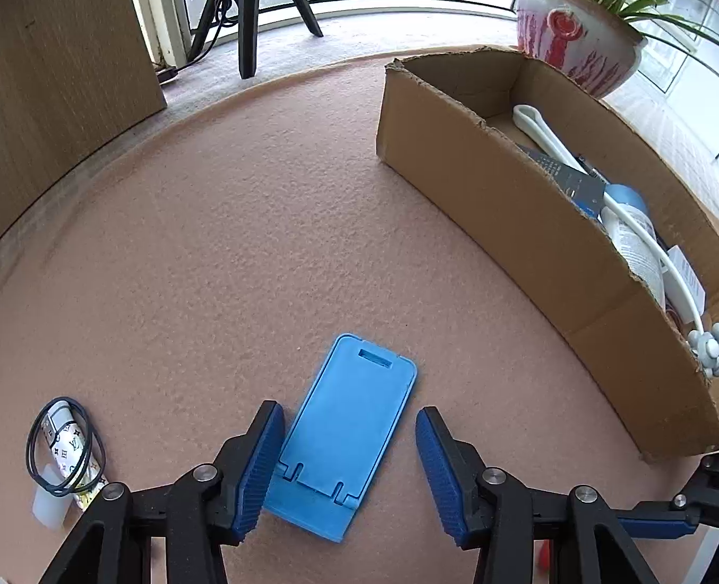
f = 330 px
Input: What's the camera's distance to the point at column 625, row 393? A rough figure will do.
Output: Relative to the camera, the point at column 625, row 393 sits at a depth of 12 centimetres.
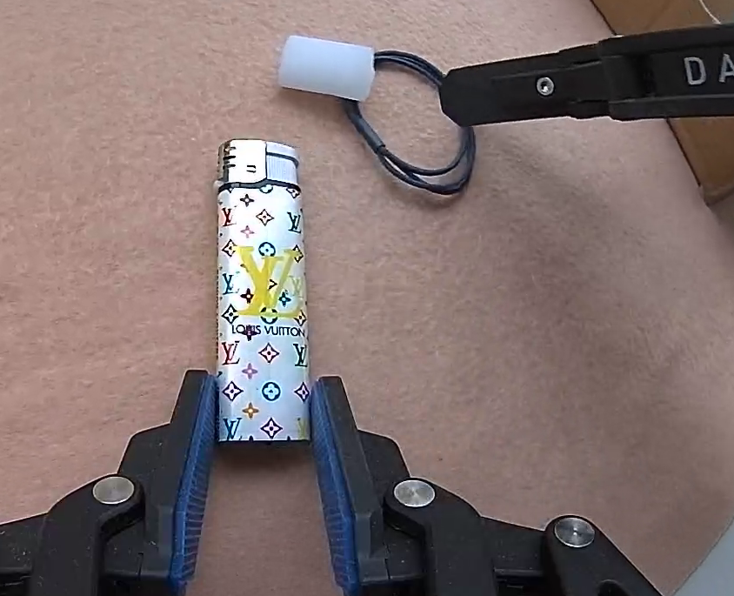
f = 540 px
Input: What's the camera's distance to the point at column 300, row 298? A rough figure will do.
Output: Relative to the camera, the point at column 300, row 298 sits at a depth of 13 centimetres.
